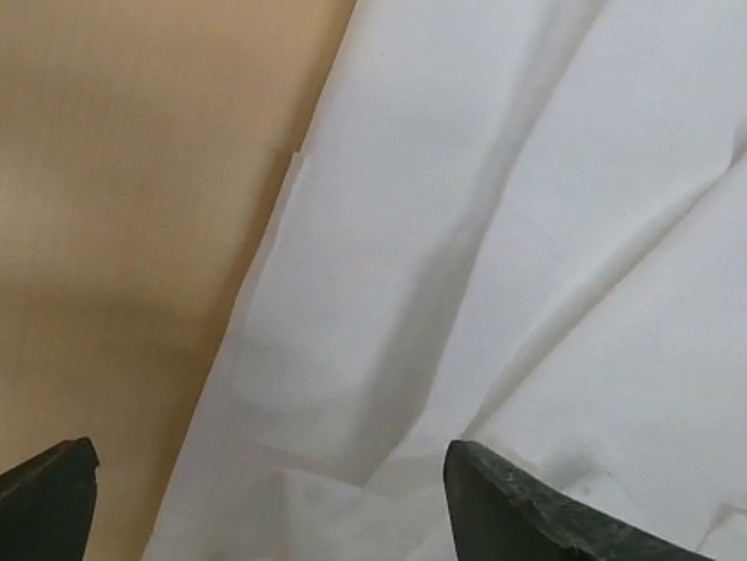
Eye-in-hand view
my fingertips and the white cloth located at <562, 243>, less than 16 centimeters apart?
Yes
